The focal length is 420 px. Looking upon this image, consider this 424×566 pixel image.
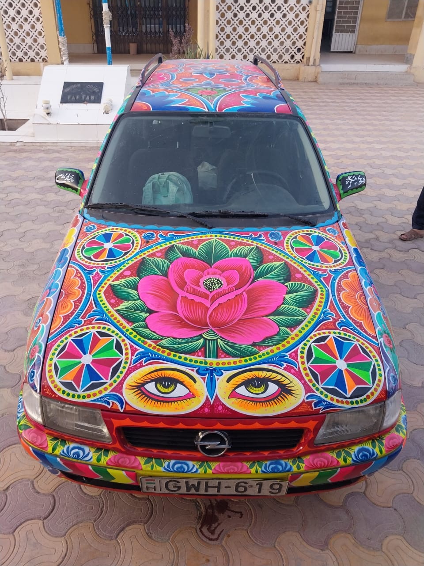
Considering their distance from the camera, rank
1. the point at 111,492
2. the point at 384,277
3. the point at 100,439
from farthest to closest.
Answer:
1. the point at 384,277
2. the point at 111,492
3. the point at 100,439

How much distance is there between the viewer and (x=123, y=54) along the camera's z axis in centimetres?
1627

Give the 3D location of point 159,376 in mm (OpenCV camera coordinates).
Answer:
(-206, 366, 1671)

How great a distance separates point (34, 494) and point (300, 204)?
7.06 feet

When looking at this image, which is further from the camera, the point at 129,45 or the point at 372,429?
the point at 129,45

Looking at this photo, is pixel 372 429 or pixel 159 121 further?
pixel 159 121

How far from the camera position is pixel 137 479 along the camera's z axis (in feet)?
5.61

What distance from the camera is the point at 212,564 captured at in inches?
74.9

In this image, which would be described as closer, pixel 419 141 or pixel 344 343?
pixel 344 343

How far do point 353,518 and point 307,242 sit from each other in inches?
55.3

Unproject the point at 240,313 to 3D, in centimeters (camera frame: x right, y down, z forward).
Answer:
(13, 14, 191)

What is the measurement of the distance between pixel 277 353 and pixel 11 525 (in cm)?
152

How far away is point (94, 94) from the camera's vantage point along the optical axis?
7.96 meters

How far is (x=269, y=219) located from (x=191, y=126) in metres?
0.87

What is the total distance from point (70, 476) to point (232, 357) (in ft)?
2.88

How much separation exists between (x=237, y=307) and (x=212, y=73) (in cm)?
235

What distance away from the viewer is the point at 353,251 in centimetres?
233

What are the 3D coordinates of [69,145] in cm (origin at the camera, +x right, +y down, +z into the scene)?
(-251, -241, 746)

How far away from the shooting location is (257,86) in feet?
10.5

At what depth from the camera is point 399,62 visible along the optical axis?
14195 mm

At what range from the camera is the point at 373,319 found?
1.97 meters

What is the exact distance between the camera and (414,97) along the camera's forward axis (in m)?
11.6

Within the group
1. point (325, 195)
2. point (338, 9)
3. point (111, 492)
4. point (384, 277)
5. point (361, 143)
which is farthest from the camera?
point (338, 9)
